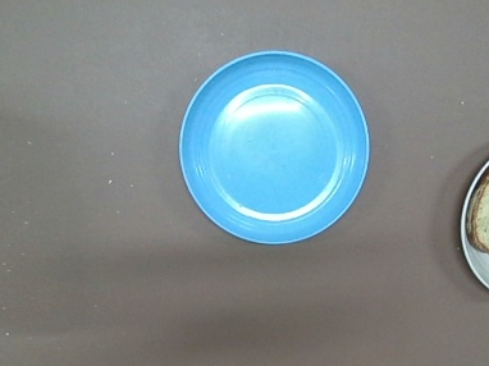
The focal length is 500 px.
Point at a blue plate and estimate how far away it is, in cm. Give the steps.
Location: (274, 140)
Opposite edges: (207, 80), (341, 214)
Size in the image = √((341 − 207)² + (214 − 80)²) = 190 px
Real size ≈ 19.9 cm
Depth = focal length × real size ÷ size in the image = 500 × 19.9 ÷ 190 = 52.4 cm
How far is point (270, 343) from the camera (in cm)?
59.4
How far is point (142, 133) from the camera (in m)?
0.53
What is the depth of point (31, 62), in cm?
50.5
